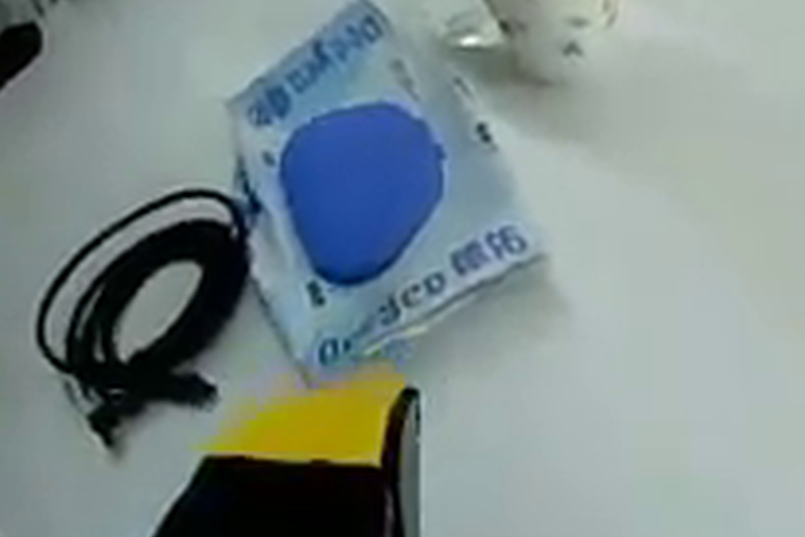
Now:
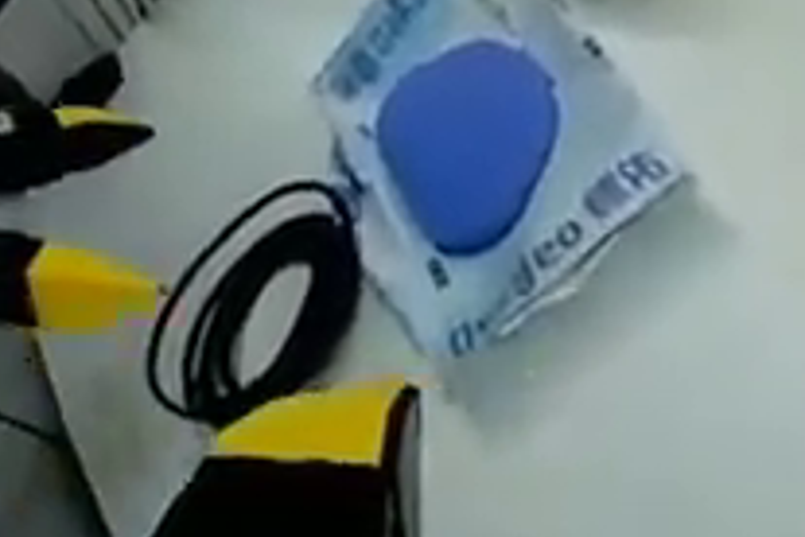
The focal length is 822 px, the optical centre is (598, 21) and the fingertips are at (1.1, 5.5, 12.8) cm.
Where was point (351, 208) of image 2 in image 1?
[247, 222]
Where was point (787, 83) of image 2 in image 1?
[639, 196]
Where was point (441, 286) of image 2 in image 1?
[316, 304]
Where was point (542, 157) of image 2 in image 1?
[423, 215]
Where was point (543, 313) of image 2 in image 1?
[400, 343]
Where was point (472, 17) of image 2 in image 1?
[383, 81]
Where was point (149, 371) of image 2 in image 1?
[38, 327]
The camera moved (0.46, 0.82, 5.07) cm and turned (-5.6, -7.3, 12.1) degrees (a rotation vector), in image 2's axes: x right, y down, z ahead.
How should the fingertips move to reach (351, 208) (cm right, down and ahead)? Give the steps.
Match in image 1: (247, 222)
Lens distortion: too large to triangulate
Depth ≈ 31.6 cm
Right of the camera ≈ -10.0 cm
Down from the camera ≈ 7.6 cm
Offset = (right, down, depth) - fingertips = (-10.0, 7.6, 31.6) - (1.1, 5.5, 12.8) = (-11.1, 2.1, 18.8) cm
Would the fingertips close on that exact spot? no
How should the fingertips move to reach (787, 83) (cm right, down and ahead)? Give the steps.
Match in image 1: (639, 196)
Lens distortion: too large to triangulate
Depth ≈ 26.3 cm
Right of the camera ≈ 6.2 cm
Down from the camera ≈ 2.0 cm
Offset = (right, down, depth) - fingertips = (6.2, 2.0, 26.3) - (1.1, 5.5, 12.8) = (5.1, -3.5, 13.5) cm
Would the fingertips close on that exact spot? no
